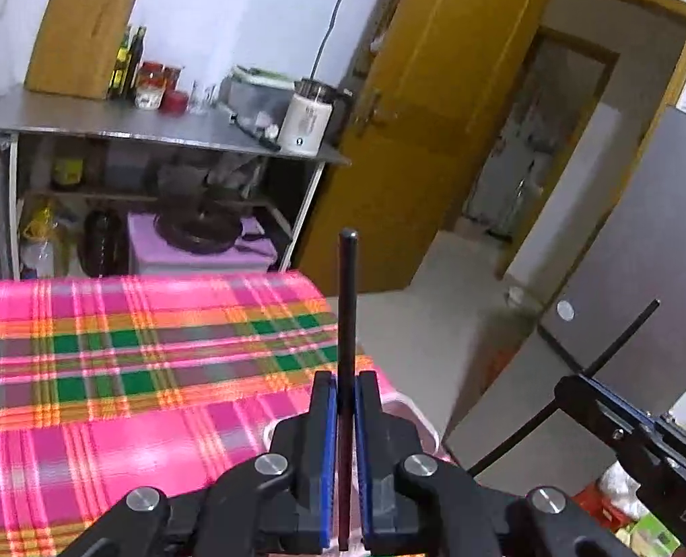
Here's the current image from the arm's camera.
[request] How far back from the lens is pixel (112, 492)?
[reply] Around 1.0 feet
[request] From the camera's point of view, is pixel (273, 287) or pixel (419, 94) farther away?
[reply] Pixel (419, 94)
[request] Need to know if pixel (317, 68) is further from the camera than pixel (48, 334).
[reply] Yes
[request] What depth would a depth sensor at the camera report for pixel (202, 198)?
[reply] Around 4.9 feet
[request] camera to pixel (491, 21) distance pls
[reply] Around 4.8 feet
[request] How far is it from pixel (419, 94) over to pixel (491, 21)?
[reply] Around 1.7 feet
